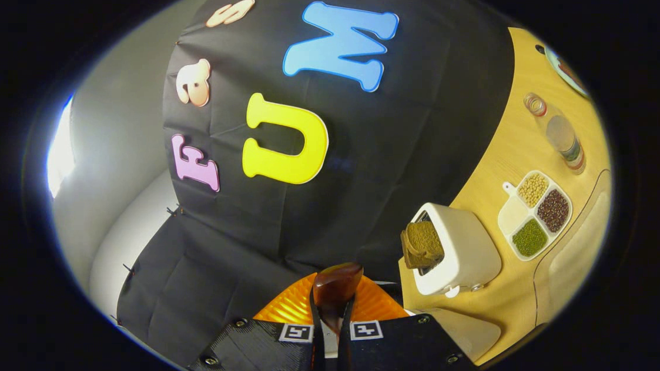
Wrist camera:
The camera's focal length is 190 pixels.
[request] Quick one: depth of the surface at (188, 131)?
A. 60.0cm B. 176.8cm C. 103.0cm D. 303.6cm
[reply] A
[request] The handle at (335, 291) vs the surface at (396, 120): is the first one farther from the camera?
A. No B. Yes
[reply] A
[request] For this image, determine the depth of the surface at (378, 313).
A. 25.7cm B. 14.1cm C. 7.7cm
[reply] C
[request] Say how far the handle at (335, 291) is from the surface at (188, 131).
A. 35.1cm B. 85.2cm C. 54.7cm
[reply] B
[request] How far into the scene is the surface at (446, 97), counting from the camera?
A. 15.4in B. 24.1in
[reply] A
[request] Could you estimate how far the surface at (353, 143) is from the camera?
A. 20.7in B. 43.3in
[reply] A
